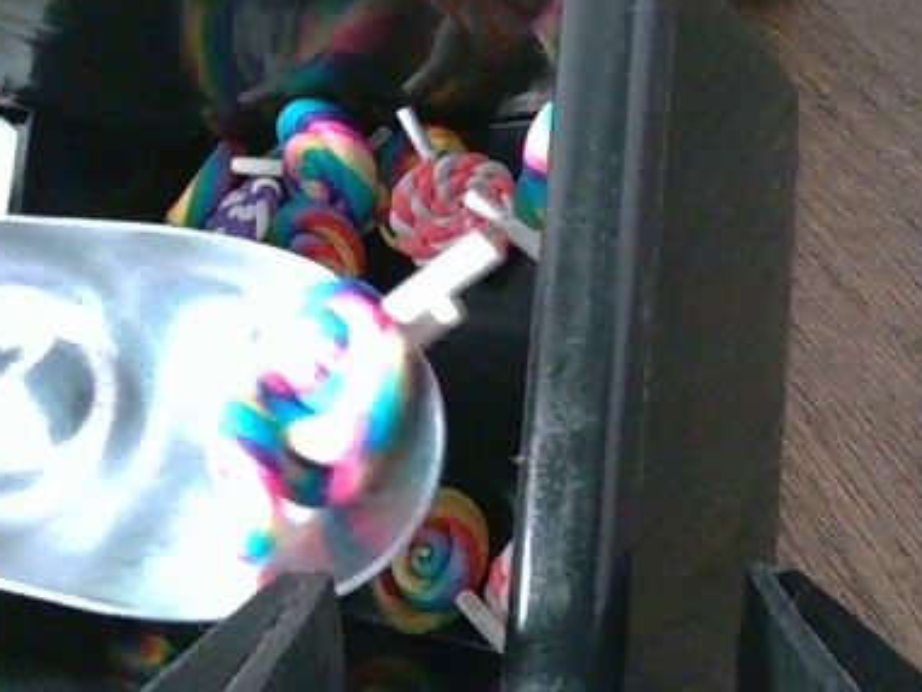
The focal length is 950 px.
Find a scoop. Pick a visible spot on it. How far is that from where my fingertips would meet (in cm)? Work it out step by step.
Where the fingertips would meet: at (538, 626), depth ≈ 9.5 cm
Scoop: at (25, 381), depth ≈ 15.4 cm
Forward = object depth - fingertip depth = 15.4 - 9.5 = 5.9 cm
Right of the fingertips ≈ -8.3 cm
Down from the fingertips ≈ -1.9 cm
Distance = √(forward² + right² + down²) = √(5.9² + (-8.3)² + (-1.9)²) = 10.4 cm
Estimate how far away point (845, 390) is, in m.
0.145
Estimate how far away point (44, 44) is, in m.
0.167
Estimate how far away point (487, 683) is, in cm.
15.4
